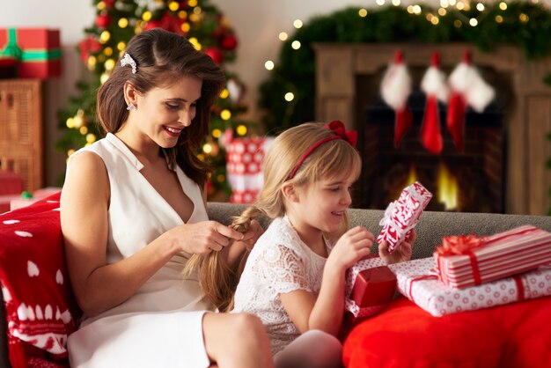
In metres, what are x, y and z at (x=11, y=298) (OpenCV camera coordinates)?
(-0.52, 0.22, 1.75)

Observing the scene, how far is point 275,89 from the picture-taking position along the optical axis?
4.79m

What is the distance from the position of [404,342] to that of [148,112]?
81 cm

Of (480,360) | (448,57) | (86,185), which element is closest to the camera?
(480,360)

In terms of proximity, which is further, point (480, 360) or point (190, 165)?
point (190, 165)

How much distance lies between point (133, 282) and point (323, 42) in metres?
3.02

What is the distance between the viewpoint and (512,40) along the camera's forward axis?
4.47 meters

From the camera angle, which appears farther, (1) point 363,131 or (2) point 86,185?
(1) point 363,131

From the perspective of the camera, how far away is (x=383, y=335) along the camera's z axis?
1.62 meters

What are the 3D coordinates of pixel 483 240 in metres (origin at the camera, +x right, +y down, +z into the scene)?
(0.41, 0.11, 1.74)

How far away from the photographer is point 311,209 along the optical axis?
1.94m

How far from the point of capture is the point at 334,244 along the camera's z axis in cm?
212

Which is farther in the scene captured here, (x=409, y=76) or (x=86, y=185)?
(x=409, y=76)

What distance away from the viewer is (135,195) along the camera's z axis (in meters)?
2.04

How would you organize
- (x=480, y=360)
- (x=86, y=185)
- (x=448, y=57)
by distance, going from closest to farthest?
(x=480, y=360) < (x=86, y=185) < (x=448, y=57)

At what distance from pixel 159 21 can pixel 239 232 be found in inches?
107

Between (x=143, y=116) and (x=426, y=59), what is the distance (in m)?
2.86

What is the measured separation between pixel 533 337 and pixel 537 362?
1.8 inches

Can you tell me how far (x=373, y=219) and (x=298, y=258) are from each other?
39 centimetres

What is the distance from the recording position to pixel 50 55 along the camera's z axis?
464 centimetres

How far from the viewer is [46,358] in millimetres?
1843

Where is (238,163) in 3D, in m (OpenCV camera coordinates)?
(-0.18, -0.10, 4.29)

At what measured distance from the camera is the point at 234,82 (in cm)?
450
